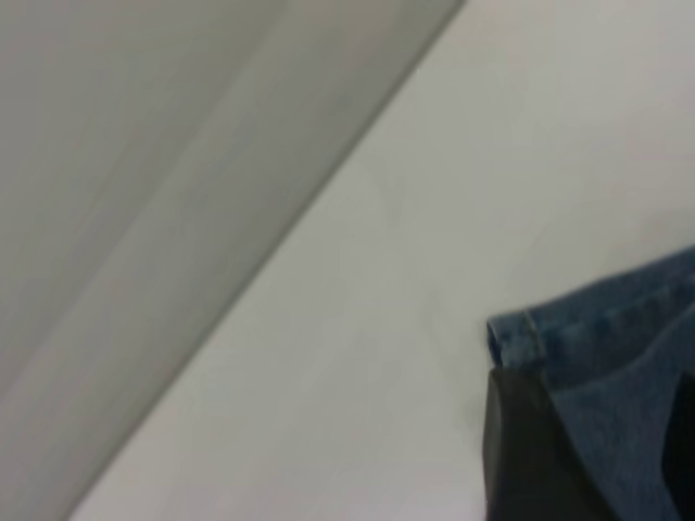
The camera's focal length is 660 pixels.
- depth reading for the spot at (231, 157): 414 mm.
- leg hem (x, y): (532, 327)
